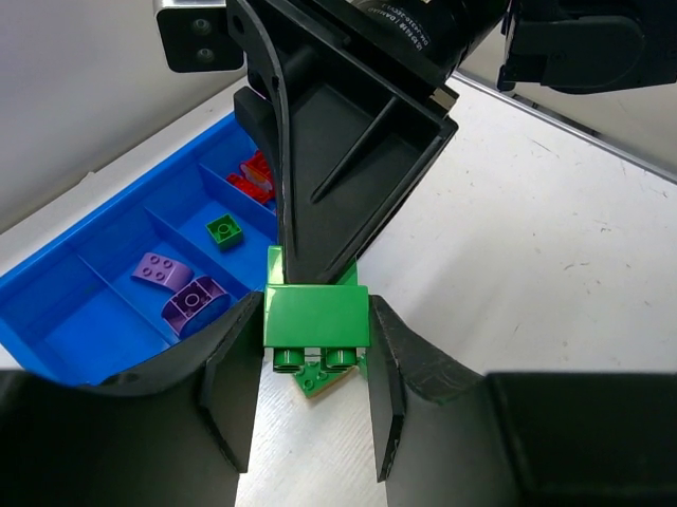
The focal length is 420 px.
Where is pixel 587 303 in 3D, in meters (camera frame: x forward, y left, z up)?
(0.477, -0.298, -0.053)

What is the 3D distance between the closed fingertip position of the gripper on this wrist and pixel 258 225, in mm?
361

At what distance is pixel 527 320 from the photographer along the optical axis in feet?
1.520

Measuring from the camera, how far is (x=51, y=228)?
506 mm

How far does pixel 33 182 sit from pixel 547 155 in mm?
700

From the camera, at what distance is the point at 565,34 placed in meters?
0.183

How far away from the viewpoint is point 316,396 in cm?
41.2

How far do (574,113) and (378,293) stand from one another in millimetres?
519

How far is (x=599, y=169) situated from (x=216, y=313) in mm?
562

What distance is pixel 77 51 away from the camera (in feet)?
1.557

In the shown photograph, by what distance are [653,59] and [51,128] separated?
0.583 meters

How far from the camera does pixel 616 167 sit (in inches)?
23.48

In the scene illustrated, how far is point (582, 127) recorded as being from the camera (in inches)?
27.07

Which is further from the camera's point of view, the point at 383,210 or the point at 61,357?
the point at 61,357

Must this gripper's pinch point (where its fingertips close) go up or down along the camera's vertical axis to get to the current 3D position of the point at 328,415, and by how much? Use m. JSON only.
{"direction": "down", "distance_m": 0.137}

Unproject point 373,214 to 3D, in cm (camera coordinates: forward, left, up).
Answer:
(14.9, -1.5, 1.5)

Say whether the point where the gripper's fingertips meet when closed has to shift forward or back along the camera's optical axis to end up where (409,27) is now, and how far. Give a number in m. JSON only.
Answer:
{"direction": "forward", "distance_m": 0.028}

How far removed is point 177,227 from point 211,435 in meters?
0.461

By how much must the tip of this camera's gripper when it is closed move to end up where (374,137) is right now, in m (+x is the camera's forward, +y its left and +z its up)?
(0.004, -0.022, 0.061)

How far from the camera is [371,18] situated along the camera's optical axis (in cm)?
17.6

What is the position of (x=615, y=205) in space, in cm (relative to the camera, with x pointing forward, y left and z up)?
(55.8, -38.6, 7.1)

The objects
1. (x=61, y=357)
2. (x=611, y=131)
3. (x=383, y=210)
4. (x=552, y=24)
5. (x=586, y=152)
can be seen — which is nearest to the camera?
(x=383, y=210)

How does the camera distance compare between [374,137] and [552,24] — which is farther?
[552,24]

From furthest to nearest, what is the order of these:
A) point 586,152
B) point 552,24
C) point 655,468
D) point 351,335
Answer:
point 586,152 → point 552,24 → point 351,335 → point 655,468

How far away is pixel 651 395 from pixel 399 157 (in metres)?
0.134

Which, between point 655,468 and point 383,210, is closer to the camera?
point 655,468

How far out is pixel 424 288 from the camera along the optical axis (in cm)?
47.9
